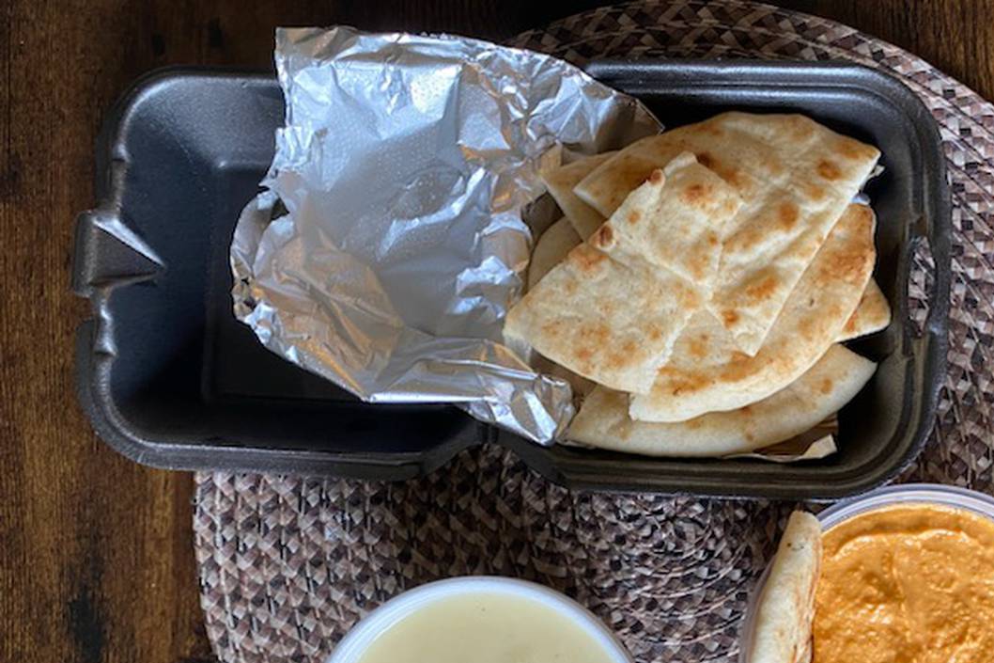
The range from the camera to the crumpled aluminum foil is twenty-five inches.
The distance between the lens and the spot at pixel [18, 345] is twenty-six inches.
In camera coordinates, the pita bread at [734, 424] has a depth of twenty-four inches.
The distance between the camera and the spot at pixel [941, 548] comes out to twenty-five inches.
